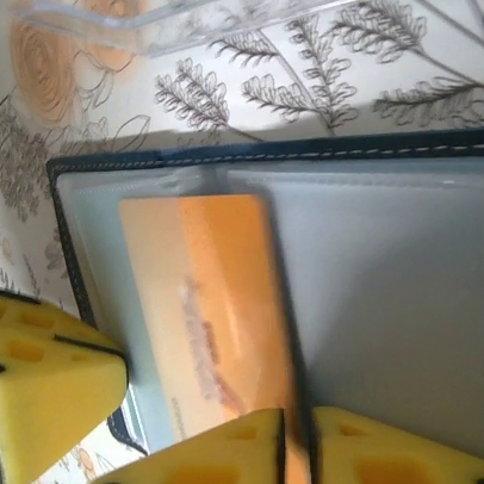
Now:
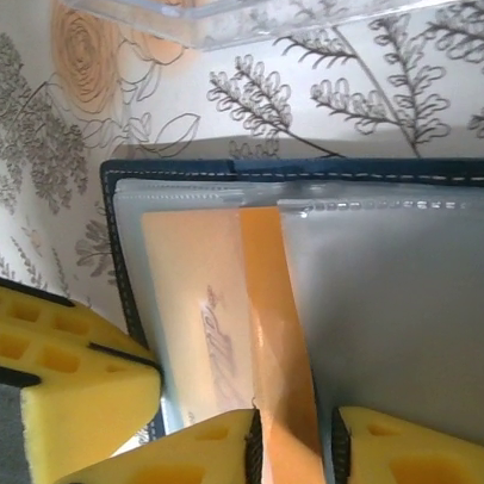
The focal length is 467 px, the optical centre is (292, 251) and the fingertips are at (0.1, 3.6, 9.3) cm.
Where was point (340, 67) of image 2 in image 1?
[265, 64]
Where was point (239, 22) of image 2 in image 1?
[179, 29]
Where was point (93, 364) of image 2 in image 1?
[58, 353]
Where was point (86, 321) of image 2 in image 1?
[51, 316]
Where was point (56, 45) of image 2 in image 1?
[16, 60]
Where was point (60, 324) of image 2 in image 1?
[25, 320]
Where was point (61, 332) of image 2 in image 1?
[26, 326]
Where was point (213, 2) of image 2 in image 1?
[149, 12]
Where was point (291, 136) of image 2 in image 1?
[229, 129]
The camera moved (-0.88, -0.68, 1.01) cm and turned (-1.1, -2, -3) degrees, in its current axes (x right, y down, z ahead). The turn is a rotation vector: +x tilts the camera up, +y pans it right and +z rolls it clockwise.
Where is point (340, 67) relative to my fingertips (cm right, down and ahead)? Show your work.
Match in image 1: (265, 64)
Lens distortion: small
With the camera's turn undone = (265, 64) rotated by (1.1, 2, 3) degrees = (291, 53)
Disparity in x = 291 - 340 = -49 px
Pixels from centre = 291 - 292 = -1 px
Depth = (focal length * move right - pixels from centre * move ahead) / disparity = (467 * (-0.88) - (-1) * 1.01) / (-49) = (-410.96 - (-1.01)) / (-49) = -409.95 / (-49) = 8.4 cm
Right of the camera = (x - centre x) * depth / focal length = (340 - 292) * 8.4 / 467 = 0.9 cm
Down from the camera = (y - centre y) * depth / focal length = (67 - 251) * 8.4 / 467 = -3.3 cm
Offset = (right, down, depth) - fingertips = (0.9, -3.3, 8.4) - (0.1, 3.6, 9.3) = (0.8, -6.9, -0.9) cm
Would the fingertips close on that exact spot? no
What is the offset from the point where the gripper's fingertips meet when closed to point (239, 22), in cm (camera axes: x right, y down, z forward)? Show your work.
Match in image 1: (179, 29)
Lens distortion: small
With the camera's turn undone = (179, 29) rotated by (1.1, 2, 3) degrees = (207, 14)
Disparity in x = 207 - 239 = -32 px
Pixels from centre = 207 - 292 = -85 px
Depth = (focal length * move right - pixels from centre * move ahead) / disparity = (467 * (-0.88) - (-85) * 1.01) / (-32) = (-410.96 - (-85.85)) / (-32) = -325.11 / (-32) = 10.2 cm
Right of the camera = (x - centre x) * depth / focal length = (239 - 292) * 10.2 / 467 = -1.2 cm
Down from the camera = (y - centre y) * depth / focal length = (22 - 251) * 10.2 / 467 = -5.0 cm
Offset = (right, down, depth) - fingertips = (-1.2, -5.0, 10.2) - (0.1, 3.6, 9.3) = (-1.3, -8.6, 0.9) cm
Would the fingertips close on that exact spot? no
